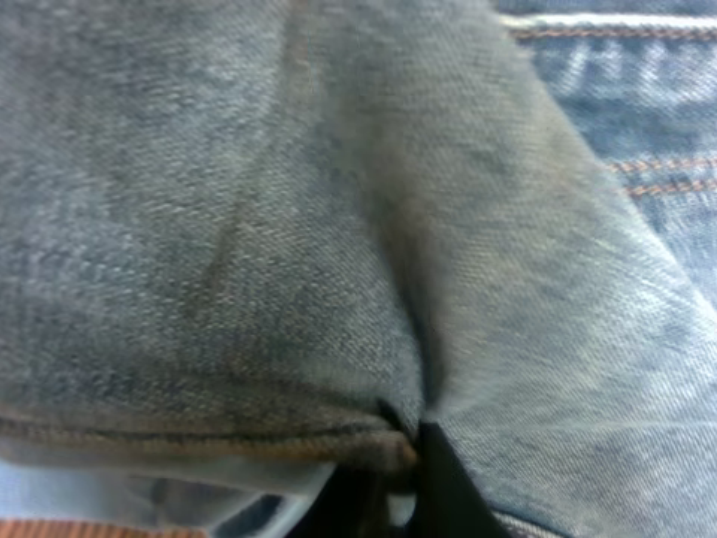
Question: Quick check: how far is the surface at (423,422) from the surface at (312,114), in mm?
Answer: 60 millimetres.

Question: Tell me how far into the scene the surface at (631,78) sits, measured from the camera. In mm, please.
Answer: 88 millimetres.

Question: Tell me how far into the scene the surface at (614,365) sits, measured from the camera. In mm, please.
Answer: 93 millimetres.

Question: Checking: how far is the surface at (312,114) from my camera right now, in mm?
Answer: 84 millimetres.

Question: Distance of the surface at (483,209) from the lens, in mm?
Answer: 87 millimetres.

Question: What's the depth to the surface at (275,108), in mm?
Answer: 81 millimetres.

